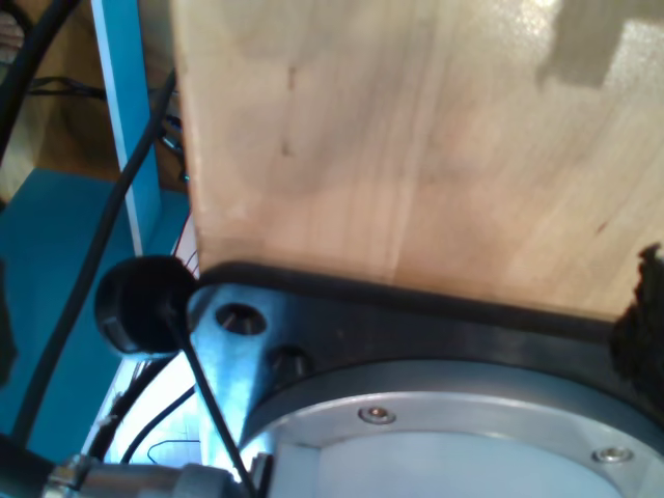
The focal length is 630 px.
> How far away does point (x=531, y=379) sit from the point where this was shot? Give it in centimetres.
14.1 cm
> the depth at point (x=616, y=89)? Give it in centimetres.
9.8 cm
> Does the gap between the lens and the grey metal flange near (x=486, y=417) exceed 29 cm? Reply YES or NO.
NO
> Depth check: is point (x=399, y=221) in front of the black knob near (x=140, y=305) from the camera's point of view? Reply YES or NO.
YES
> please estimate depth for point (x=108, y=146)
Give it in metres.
1.130 m
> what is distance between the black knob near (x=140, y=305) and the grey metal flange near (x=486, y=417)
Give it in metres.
0.083 m
